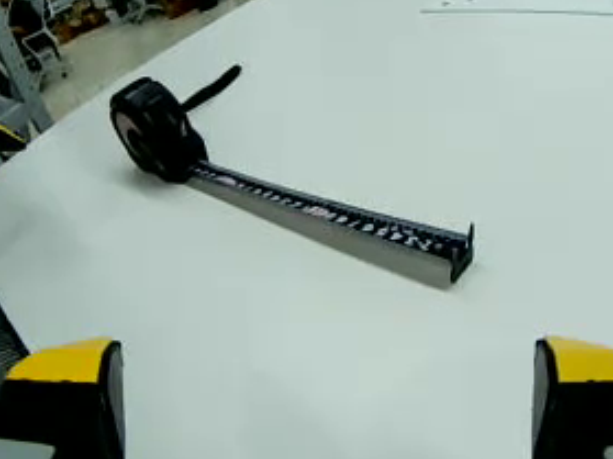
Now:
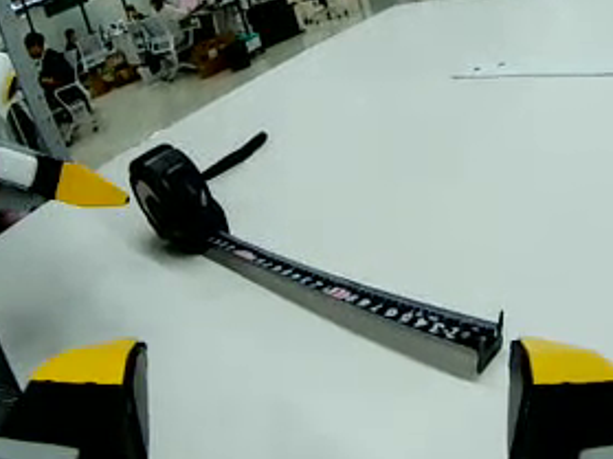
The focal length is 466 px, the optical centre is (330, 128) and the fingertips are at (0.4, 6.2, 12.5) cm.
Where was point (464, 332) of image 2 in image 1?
[437, 244]
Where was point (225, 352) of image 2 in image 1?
[211, 274]
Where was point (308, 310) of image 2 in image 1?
[288, 230]
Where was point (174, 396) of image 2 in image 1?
[164, 321]
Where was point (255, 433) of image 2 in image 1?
[244, 350]
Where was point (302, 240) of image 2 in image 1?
[279, 163]
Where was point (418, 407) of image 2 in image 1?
[398, 321]
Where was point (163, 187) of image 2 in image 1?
[144, 119]
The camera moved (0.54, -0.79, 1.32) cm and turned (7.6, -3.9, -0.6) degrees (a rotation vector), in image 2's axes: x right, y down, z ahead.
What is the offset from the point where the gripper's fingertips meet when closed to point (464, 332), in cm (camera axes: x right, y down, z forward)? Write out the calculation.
Match in image 1: (437, 244)
Lens distortion: too large to triangulate
Depth: about 20.6 cm
Right of the camera: about 6.5 cm
Down from the camera: about 10.0 cm
Offset = (right, down, depth) - fingertips = (6.5, 10.0, 20.6) - (0.4, 6.2, 12.5) = (6.1, 3.8, 8.1) cm
Between the fingers? no
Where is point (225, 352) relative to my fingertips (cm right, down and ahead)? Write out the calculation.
Match in image 1: (211, 274)
Lens distortion: too large to triangulate
Depth: about 25.4 cm
Right of the camera: about -6.4 cm
Down from the camera: about 13.6 cm
Offset = (right, down, depth) - fingertips = (-6.4, 13.6, 25.4) - (0.4, 6.2, 12.5) = (-6.8, 7.4, 12.9) cm
Between the fingers? no
